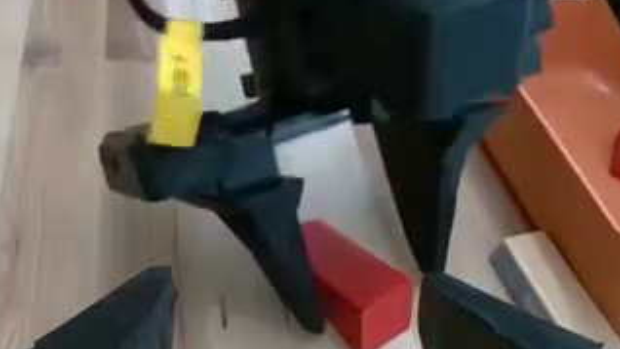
I'm about to grab the red block. How wide is it? Use meters. Roughly is fine. Just the number. -> 0.03
How far does the red block extend at its longest? Use meters. Roughly is fine. Just the number. -> 0.06
